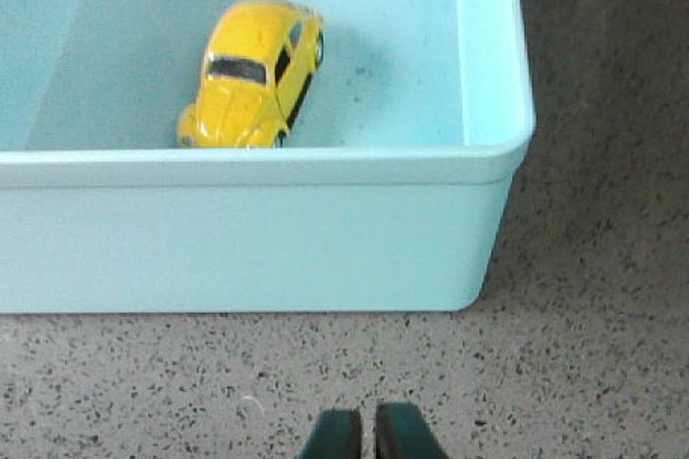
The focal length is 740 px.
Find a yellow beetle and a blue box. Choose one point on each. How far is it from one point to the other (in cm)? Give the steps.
Yellow beetle: pixel (266, 46), depth: about 33.5 cm
Blue box: pixel (55, 200), depth: about 23.3 cm
Gap across the image: about 9.3 cm
Depth gap = 33.5 - 23.3 = 10.2 cm
Straight-line distance = sqrt(gap across the image^2 + depth gap^2) = sqrt(9.3^2 + 10.2^2) = 13.8 cm
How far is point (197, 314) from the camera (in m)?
0.304
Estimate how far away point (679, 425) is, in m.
0.269
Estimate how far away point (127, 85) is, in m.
0.382
